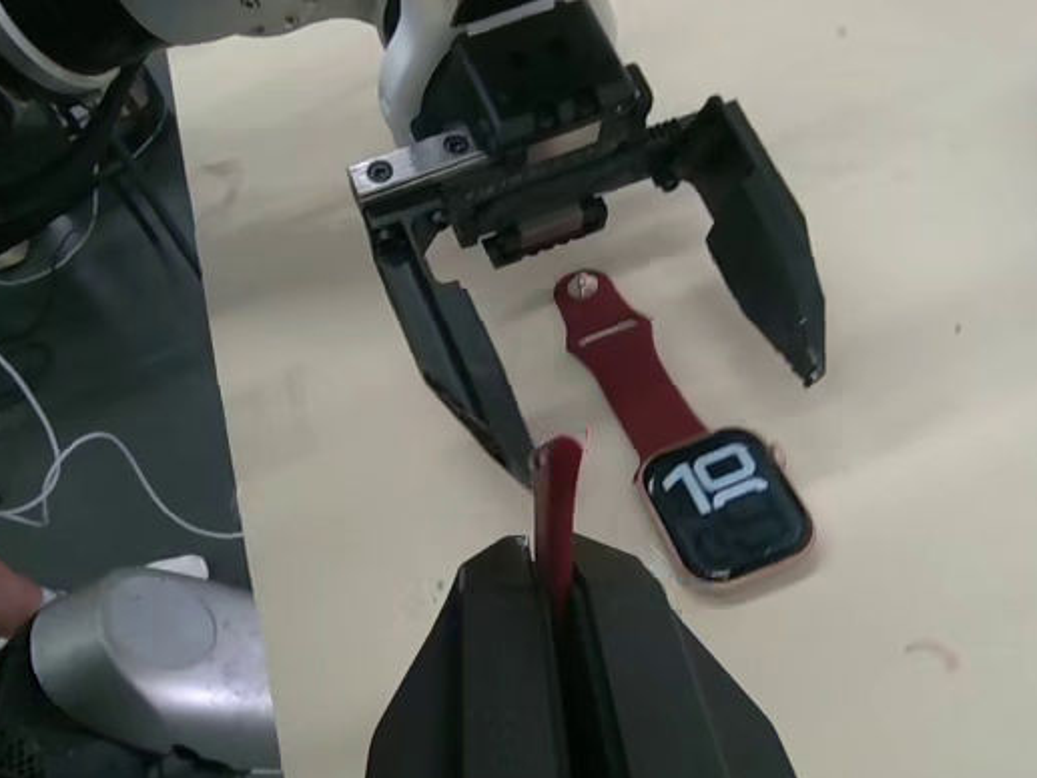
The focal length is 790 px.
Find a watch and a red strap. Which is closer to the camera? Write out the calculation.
Watch: pixel (719, 492), depth ≈ 19.6 cm
Red strap: pixel (654, 416), depth ≈ 22.0 cm
Compare the depths: 19.6 < 22.0
Answer: watch
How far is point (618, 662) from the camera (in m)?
0.068
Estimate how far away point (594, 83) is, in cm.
18.3
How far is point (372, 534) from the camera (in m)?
0.225
